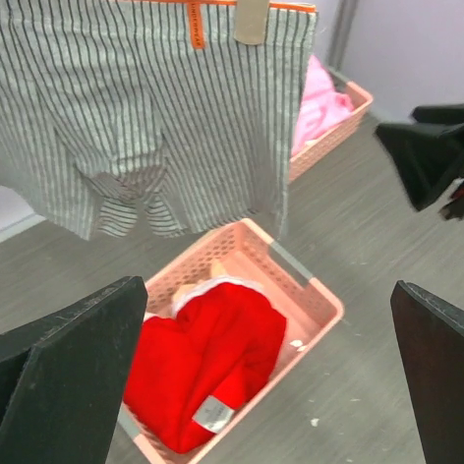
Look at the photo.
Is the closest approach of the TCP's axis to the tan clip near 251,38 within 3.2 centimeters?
Yes.
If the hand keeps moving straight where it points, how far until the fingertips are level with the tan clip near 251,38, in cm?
For the fingertips to be even with the tan clip near 251,38, the arm must advance 21.5 centimeters.
